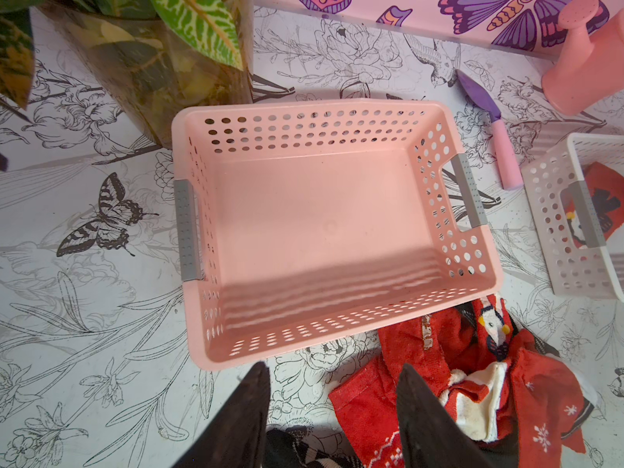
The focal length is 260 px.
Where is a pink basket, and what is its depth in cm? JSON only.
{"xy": [325, 247], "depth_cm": 31.4}
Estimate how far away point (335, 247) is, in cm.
31.7
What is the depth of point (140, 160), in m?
0.29
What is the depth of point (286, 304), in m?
0.29
